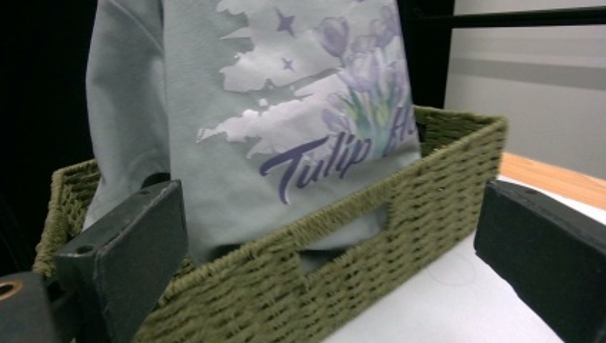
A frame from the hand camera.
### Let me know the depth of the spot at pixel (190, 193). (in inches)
7.0 in

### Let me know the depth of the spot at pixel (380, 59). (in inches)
8.4 in

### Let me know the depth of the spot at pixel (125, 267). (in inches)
2.6 in

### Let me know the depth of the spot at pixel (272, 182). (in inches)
7.6 in

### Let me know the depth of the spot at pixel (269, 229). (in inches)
7.7 in

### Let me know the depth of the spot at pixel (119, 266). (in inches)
2.5 in

